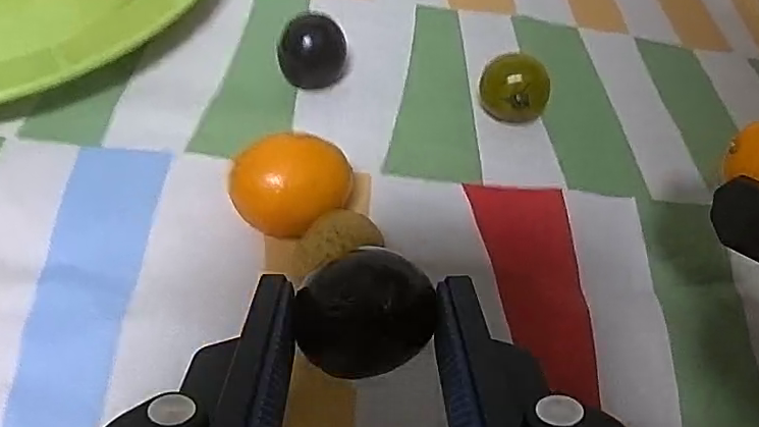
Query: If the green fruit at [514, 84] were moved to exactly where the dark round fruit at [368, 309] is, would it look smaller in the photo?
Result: no
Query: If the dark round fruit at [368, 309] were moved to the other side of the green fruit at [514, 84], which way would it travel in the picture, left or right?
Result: right
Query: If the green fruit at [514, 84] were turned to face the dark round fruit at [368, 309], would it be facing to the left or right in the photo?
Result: left
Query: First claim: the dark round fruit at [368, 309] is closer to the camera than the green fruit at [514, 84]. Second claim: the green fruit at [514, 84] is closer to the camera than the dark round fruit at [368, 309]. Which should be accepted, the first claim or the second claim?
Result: the first claim
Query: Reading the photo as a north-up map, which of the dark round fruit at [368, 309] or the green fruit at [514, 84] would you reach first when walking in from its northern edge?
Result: the green fruit
